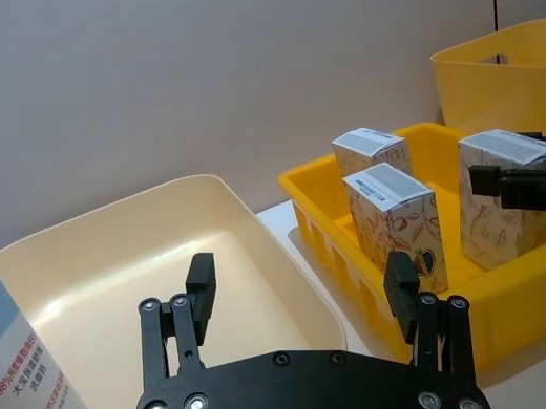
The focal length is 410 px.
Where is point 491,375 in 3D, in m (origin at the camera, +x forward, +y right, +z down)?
(0.245, 0.131, 0.103)

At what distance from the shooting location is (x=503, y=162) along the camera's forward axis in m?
0.260

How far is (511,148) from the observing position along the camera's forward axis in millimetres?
263

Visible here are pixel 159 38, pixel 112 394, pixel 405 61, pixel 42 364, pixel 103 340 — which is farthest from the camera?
pixel 405 61

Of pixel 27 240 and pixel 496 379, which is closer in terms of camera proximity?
pixel 496 379

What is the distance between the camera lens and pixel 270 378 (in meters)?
0.124

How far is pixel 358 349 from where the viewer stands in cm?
29.2

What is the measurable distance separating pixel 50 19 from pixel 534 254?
1.407ft

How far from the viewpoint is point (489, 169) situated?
24.8cm

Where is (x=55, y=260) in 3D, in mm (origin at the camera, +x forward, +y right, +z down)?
(437, -226, 58)

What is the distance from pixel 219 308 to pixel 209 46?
10.48 inches

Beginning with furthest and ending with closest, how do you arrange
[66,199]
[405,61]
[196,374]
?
[405,61] → [66,199] → [196,374]

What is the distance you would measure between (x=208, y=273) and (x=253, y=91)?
1.077 feet

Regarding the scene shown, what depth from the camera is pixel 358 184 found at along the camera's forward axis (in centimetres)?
28.0

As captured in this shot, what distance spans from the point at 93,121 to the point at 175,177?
103 mm

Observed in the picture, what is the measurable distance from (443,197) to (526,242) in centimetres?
15.7

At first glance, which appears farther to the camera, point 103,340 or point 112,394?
point 103,340

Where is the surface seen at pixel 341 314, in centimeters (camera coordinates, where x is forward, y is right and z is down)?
(32.6, 5.4, 8.6)

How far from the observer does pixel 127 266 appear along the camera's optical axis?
0.458 m

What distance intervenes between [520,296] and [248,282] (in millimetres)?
227

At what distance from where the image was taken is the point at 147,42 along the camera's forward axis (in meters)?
0.410

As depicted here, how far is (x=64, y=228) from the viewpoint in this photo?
0.434 m
